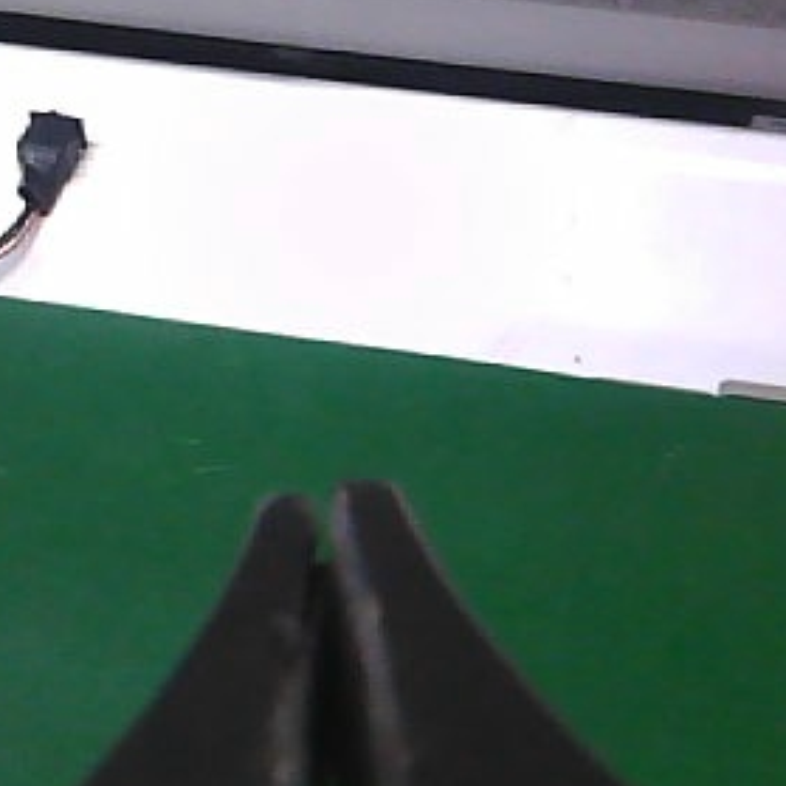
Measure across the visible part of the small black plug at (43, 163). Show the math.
Physical span ~ 3.7 cm
Edge pixels: (26, 204), (64, 116)
Span in pixels = sqrt((64 - 26)**2 + (204 - 116)**2) = 96 px
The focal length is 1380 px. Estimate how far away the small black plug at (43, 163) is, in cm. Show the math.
Depth = focal length * physical span / span in pixels = 1380 * 3.7 / 96 = 53.2 cm
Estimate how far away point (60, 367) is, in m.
0.37
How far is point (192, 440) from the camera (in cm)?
35.1
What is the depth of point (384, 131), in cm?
52.4
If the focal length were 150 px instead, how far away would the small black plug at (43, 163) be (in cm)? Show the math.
Depth = focal length * physical span / span in pixels = 150 * 3.7 / 96 = 5.8 cm
